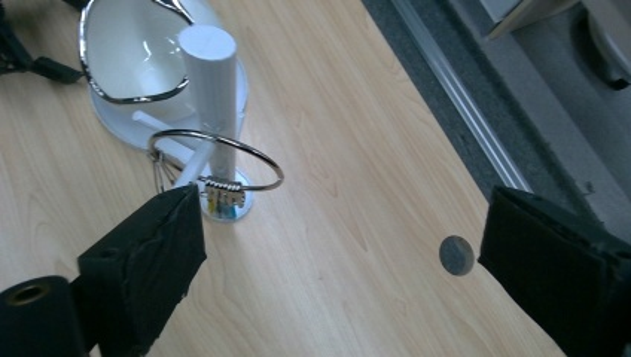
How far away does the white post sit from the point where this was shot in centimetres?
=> 12.6
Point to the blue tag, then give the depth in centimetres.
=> Blue tag not found.
